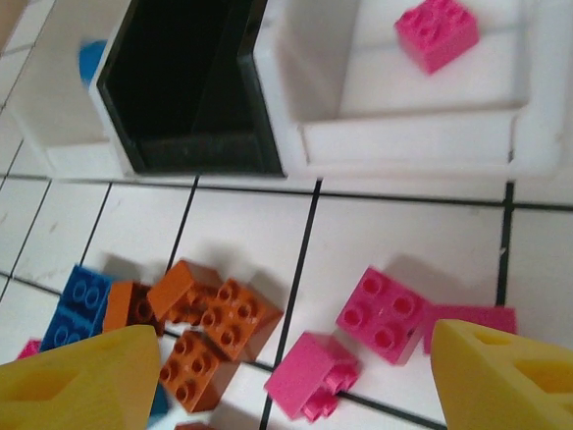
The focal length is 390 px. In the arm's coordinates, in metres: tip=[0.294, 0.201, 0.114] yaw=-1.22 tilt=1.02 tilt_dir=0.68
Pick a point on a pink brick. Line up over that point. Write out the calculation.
Pink brick: at (318, 368)
Spot straight below the gripper: (390, 364)
Offset right in the picture ≈ -0.027 m
Offset up in the picture ≈ -0.001 m
Picture right, in the arm's axes = (cos(yaw), sin(yaw)) = (cos(-1.22), sin(-1.22)) = (0.344, -0.939)
Picture up, in the arm's axes = (-sin(yaw), cos(yaw)) = (0.939, 0.344)
Move = offset right · picture right + offset up · picture up = -0.027 · (0.344, -0.939) + (-0.001) · (0.939, 0.344) = (-0.010, 0.025) m
Target = tip + move = (0.294, 0.201) + (-0.010, 0.025) = (0.284, 0.226) m
Length of the move = √((-0.010)² + 0.025²) = 0.027 m
Lined up before moving (within 0.02 m)? 0.027 ≥ 0.02, so no
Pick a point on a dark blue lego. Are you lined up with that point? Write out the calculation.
Dark blue lego: at (80, 311)
Spot straight below the gripper: (390, 364)
Offset right in the picture ≈ -0.208 m
Offset up in the picture ≈ 0.042 m
Picture right, in the arm's axes = (cos(yaw), sin(yaw)) = (cos(-1.22), sin(-1.22)) = (0.344, -0.939)
Picture up, in the arm's axes = (-sin(yaw), cos(yaw)) = (0.939, 0.344)
Move = offset right · picture right + offset up · picture up = -0.208 · (0.344, -0.939) + 0.042 · (0.939, 0.344) = (-0.032, 0.210) m
Target = tip + move = (0.294, 0.201) + (-0.032, 0.210) = (0.262, 0.411) m
Length of the move = √((-0.032)² + 0.210²) = 0.212 m
Lined up (within 0.02 m)? 0.212 ≥ 0.02, so no
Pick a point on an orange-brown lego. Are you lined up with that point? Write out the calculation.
Orange-brown lego: at (239, 319)
Spot straight below the gripper: (390, 364)
Offset right in the picture ≈ -0.072 m
Offset up in the picture ≈ 0.024 m
Picture right, in the arm's axes = (cos(yaw), sin(yaw)) = (cos(-1.22), sin(-1.22)) = (0.344, -0.939)
Picture up, in the arm's axes = (-sin(yaw), cos(yaw)) = (0.939, 0.344)
Move = offset right · picture right + offset up · picture up = -0.072 · (0.344, -0.939) + 0.024 · (0.939, 0.344) = (-0.002, 0.076) m
Target = tip + move = (0.294, 0.201) + (-0.002, 0.076) = (0.292, 0.277) m
Length of the move = √((-0.002)² + 0.076²) = 0.076 m
Lined up (within 0.02 m)? 0.076 ≥ 0.02, so no
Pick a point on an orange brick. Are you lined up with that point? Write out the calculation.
Orange brick: at (129, 308)
Spot straight below the gripper: (390, 364)
Offset right in the picture ≈ -0.148 m
Offset up in the picture ≈ 0.036 m
Picture right, in the arm's axes = (cos(yaw), sin(yaw)) = (cos(-1.22), sin(-1.22)) = (0.344, -0.939)
Picture up, in the arm's axes = (-sin(yaw), cos(yaw)) = (0.939, 0.344)
Move = offset right · picture right + offset up · picture up = -0.148 · (0.344, -0.939) + 0.036 · (0.939, 0.344) = (-0.017, 0.151) m
Target = tip + move = (0.294, 0.201) + (-0.017, 0.151) = (0.277, 0.352) m
Length of the move = √((-0.017)² + 0.151²) = 0.152 m
Lined up (within 0.02 m)? 0.152 ≥ 0.02, so no
